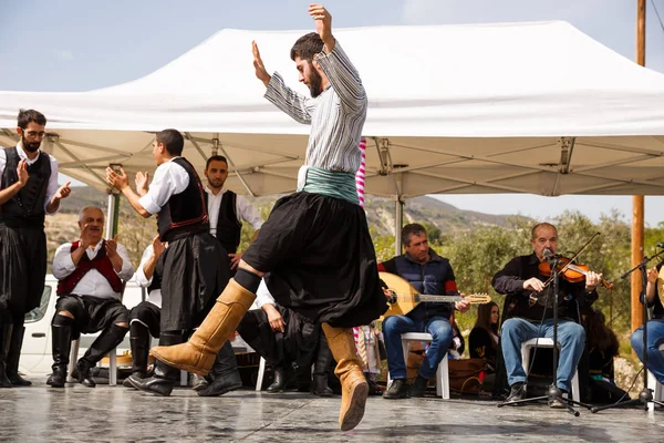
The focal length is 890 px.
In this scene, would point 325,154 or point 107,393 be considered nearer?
point 325,154

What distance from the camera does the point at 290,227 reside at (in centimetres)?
358

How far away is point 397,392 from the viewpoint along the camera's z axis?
20.1ft

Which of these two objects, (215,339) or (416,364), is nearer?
(215,339)

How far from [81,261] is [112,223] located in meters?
2.33

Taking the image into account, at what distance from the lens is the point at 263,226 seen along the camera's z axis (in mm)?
3582

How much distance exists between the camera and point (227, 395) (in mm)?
5672

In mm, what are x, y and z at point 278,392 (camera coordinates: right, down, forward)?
(-380, 1212, 6293)

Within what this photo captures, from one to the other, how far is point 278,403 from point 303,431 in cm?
148

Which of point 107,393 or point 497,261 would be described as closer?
point 107,393

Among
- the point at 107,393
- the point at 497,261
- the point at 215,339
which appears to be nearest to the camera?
the point at 215,339

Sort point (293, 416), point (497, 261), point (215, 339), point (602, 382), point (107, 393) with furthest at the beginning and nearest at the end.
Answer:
point (497, 261) > point (602, 382) > point (107, 393) > point (293, 416) > point (215, 339)

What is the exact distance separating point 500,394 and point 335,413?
89.3 inches

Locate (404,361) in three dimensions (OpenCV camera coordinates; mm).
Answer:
(519, 1001, 6352)

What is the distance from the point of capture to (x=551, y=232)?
20.9 ft

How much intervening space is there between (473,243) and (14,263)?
114ft

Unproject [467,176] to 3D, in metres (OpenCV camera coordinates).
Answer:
(1.41, -0.47, 9.25)

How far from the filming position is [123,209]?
55625 millimetres

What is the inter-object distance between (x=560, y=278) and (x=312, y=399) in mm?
1879

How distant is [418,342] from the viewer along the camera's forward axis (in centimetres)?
789

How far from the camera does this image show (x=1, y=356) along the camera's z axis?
5891 millimetres

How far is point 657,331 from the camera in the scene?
19.3ft

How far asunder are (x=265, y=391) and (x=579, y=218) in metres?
33.1
